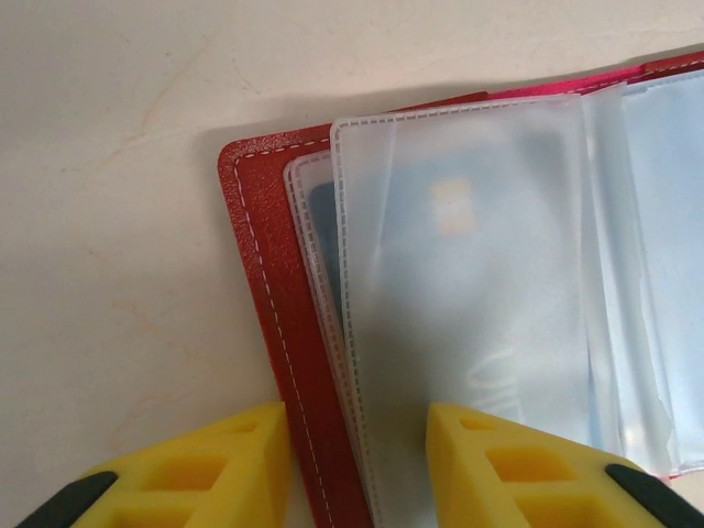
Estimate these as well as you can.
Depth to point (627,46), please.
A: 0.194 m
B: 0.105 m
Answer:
B
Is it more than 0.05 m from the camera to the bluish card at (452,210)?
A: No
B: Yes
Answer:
B
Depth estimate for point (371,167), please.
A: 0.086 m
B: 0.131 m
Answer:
A
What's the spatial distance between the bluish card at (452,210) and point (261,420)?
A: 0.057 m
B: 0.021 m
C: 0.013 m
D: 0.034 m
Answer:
A
